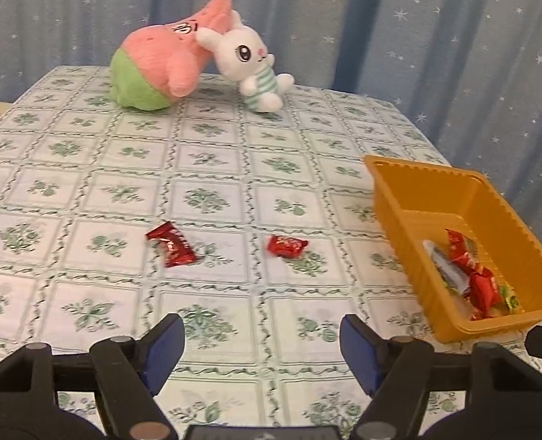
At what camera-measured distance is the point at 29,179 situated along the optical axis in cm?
41.2

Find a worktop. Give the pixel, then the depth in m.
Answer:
(15, 190), 0.393 m

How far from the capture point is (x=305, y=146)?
595mm

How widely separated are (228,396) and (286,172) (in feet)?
1.074

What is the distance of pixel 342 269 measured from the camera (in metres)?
0.405

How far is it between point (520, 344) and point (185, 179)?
0.451 m

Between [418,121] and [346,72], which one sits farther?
[418,121]

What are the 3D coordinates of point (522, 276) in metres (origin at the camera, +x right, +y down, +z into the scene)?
(0.322, 0.071, 0.417)

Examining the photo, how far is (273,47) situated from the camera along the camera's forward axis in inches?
34.35

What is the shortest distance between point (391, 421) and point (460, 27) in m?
1.020

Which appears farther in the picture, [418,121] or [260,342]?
[418,121]

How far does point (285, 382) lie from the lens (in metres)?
0.291

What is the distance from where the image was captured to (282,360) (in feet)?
1.009

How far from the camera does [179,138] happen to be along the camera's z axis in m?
0.544

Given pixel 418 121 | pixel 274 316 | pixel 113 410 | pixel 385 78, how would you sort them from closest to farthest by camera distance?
pixel 113 410 → pixel 274 316 → pixel 385 78 → pixel 418 121

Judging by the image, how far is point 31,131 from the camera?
0.491 metres

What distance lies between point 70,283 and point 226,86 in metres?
0.558

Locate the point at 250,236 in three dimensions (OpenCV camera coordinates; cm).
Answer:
(-2.3, 1.8, 41.8)
